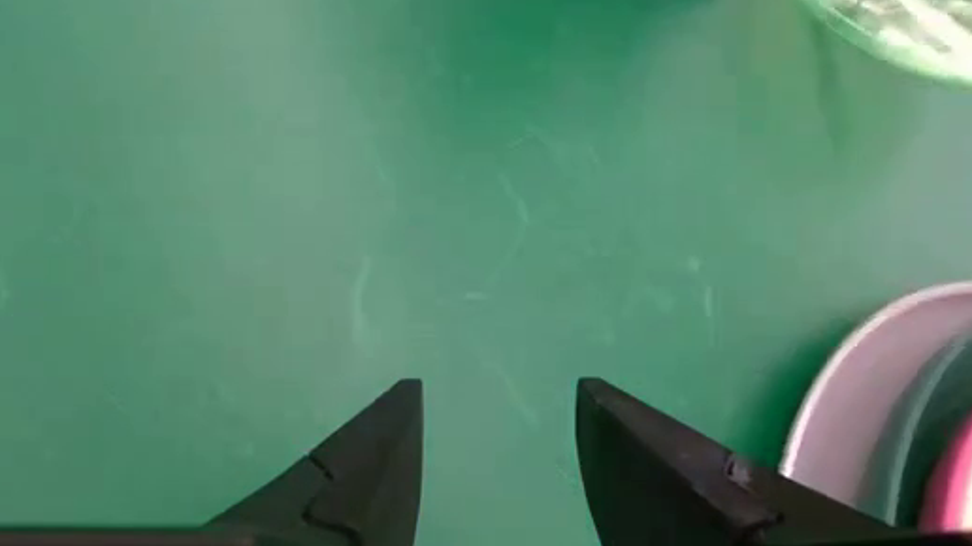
Question: What's the fingertip-to-target distance if the target is the translucent green dish at (935, 10) (cm)? Tell me briefly.
Answer: 36.0 cm away.

